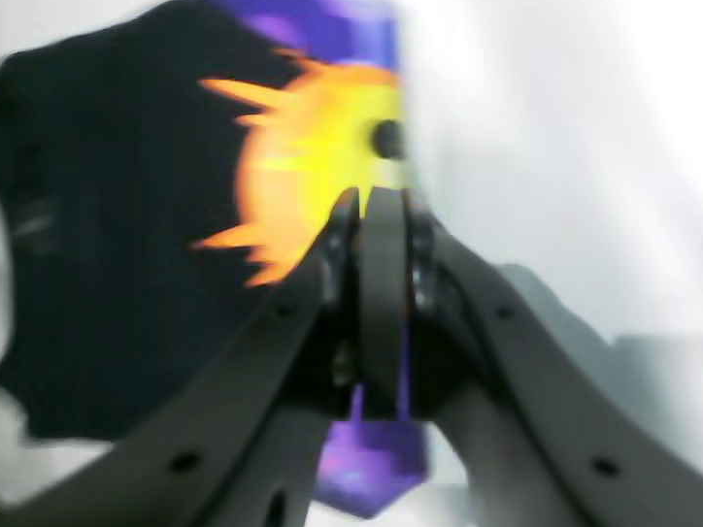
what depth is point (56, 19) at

13.4 inches

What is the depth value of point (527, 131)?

7.1 inches

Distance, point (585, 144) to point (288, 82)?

4.5 inches

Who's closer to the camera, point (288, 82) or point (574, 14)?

point (574, 14)

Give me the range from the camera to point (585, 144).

6.7 inches

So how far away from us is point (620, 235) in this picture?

6.5 inches

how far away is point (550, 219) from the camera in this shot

7.0 inches

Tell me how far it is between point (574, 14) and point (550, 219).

2.6 inches

